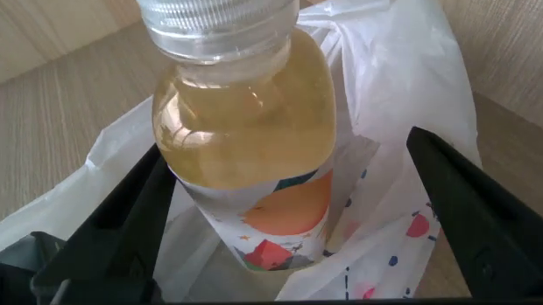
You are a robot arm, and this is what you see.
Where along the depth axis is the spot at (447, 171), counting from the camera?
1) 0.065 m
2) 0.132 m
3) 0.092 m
3
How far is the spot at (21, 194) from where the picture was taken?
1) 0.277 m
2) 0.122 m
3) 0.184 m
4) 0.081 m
1
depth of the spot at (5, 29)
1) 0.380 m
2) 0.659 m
1
